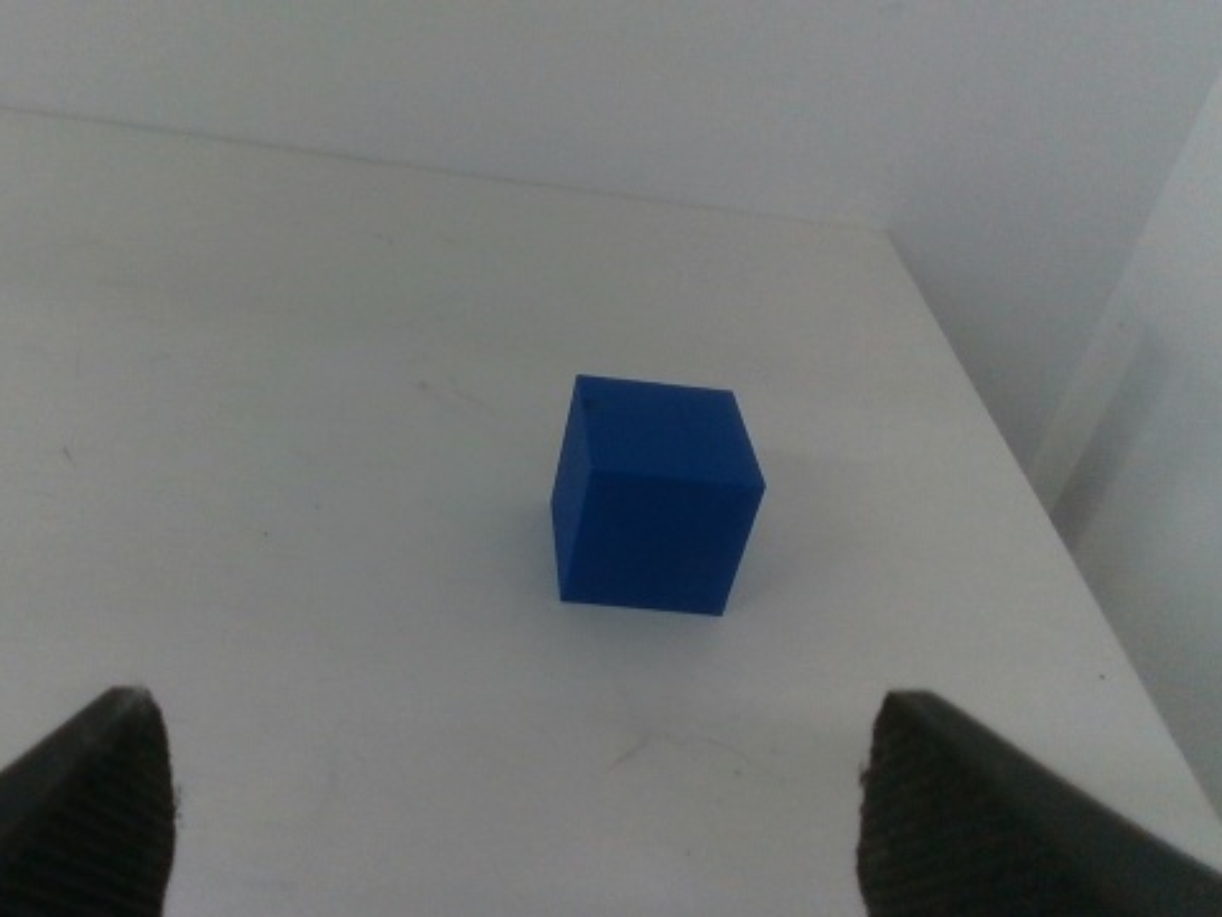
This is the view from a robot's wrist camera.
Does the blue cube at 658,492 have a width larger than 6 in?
No
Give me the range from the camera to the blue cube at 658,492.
Approximately 0.330 m
